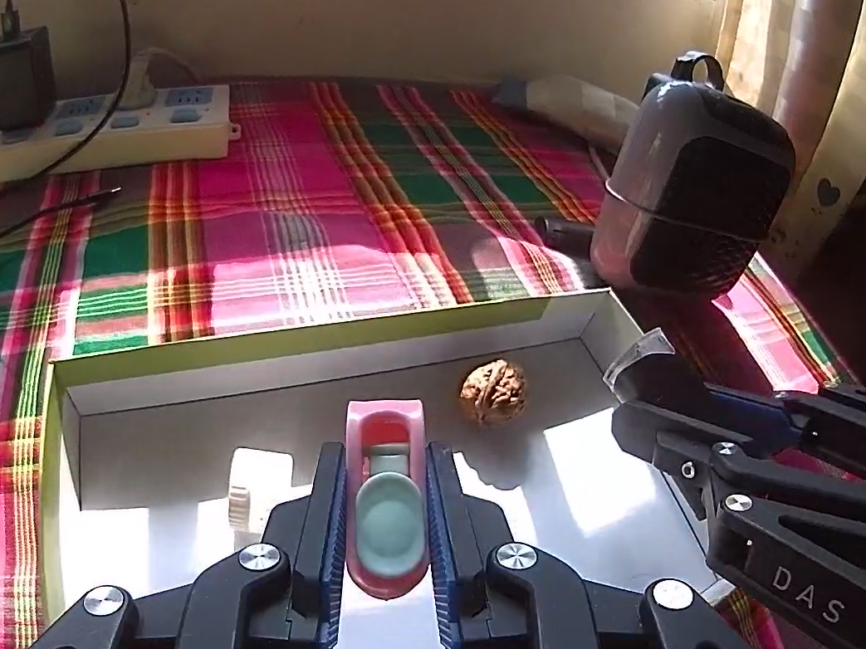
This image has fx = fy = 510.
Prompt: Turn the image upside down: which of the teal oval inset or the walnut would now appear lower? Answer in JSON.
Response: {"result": "the walnut"}

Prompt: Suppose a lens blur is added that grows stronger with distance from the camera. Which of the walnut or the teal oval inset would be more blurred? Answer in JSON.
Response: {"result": "the walnut"}

